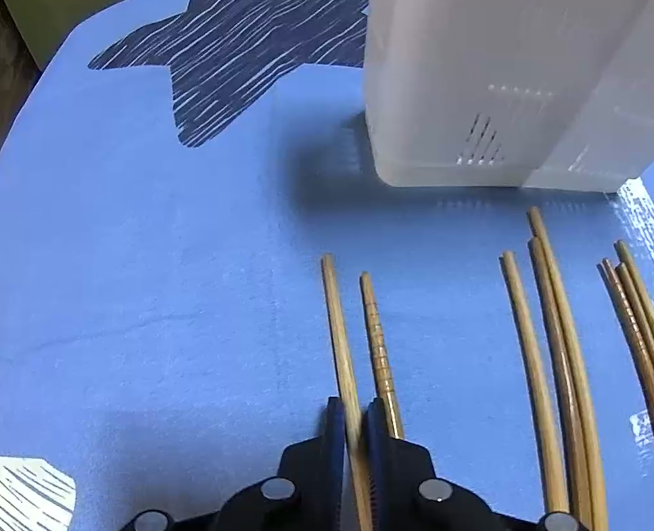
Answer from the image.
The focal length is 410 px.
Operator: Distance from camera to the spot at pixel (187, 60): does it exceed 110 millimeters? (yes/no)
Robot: Yes.
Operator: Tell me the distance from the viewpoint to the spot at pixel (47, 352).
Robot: 133 millimeters.
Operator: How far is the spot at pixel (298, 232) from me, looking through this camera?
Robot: 154 millimeters.
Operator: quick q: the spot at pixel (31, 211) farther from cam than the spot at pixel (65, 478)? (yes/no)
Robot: Yes.
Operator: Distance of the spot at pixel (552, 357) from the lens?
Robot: 133 millimeters.
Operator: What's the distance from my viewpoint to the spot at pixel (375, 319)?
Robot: 139 millimeters.
